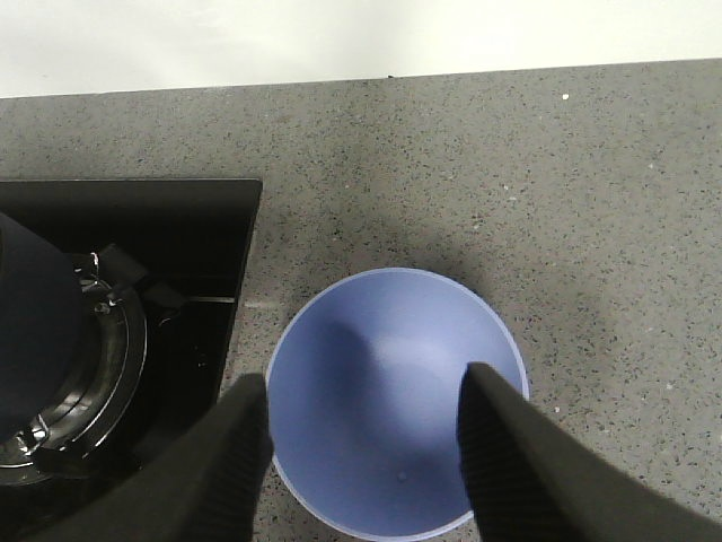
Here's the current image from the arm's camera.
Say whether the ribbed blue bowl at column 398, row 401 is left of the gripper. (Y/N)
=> N
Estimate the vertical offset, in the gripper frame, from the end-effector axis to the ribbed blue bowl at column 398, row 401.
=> down 14.5 cm
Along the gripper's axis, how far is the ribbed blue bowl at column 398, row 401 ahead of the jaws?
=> approx. 21.0 cm
